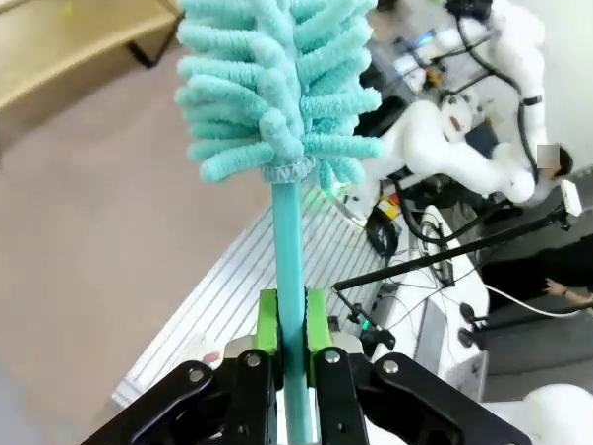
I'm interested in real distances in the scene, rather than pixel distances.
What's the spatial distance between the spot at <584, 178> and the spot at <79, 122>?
433.5cm.

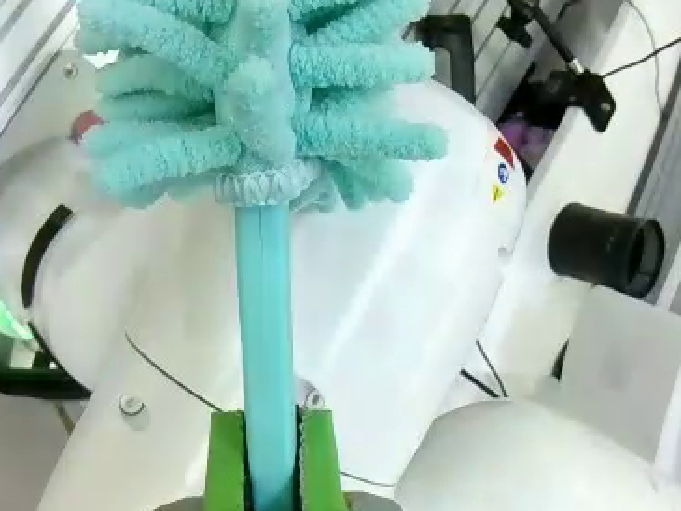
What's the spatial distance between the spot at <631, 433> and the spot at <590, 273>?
21.9cm.

